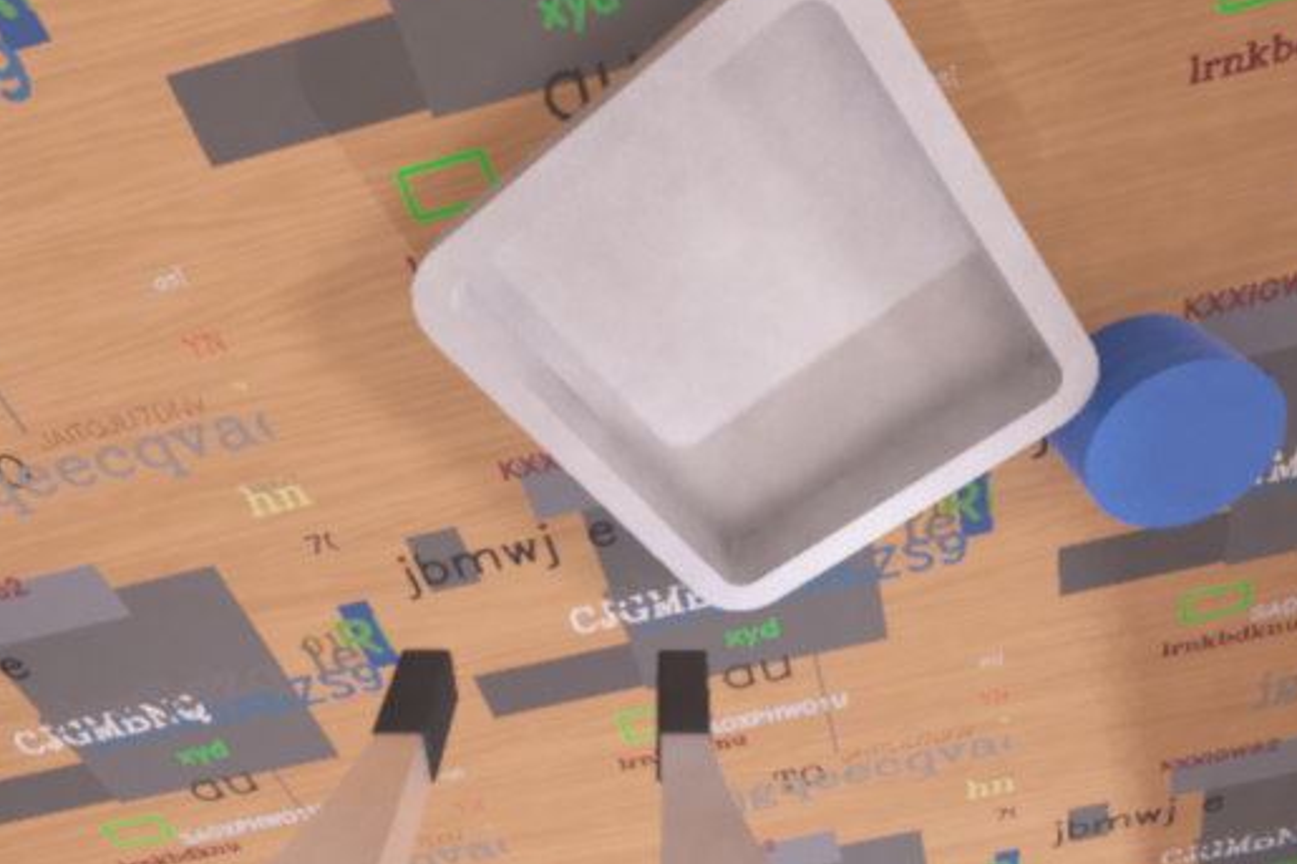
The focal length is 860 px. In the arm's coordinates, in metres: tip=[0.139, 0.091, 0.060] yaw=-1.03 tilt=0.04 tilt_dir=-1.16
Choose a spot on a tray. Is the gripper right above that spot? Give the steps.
Tray: at (761, 288)
Going straight down, the gripper lands at: (576, 472)
Offset right in the picture ≈ 0.044 m
Offset up in the picture ≈ 0.038 m
Picture right, in the arm's axes = (cos(yaw), sin(yaw)) = (cos(-1.03), sin(-1.03)) = (0.515, -0.857)
Picture up, in the arm's axes = (-sin(yaw), cos(yaw)) = (0.857, 0.515)
Move = offset right · picture right + offset up · picture up = 0.044 · (0.515, -0.857) + 0.038 · (0.857, 0.515) = (0.055, -0.018) m
Goal = tip + move = (0.139, 0.091) + (0.055, -0.018) = (0.194, 0.073) m
Length of the move = √(0.055² + (-0.018)²) = 0.058 m
Lined up (within 0.02 m)? 0.058 ≥ 0.02, so no
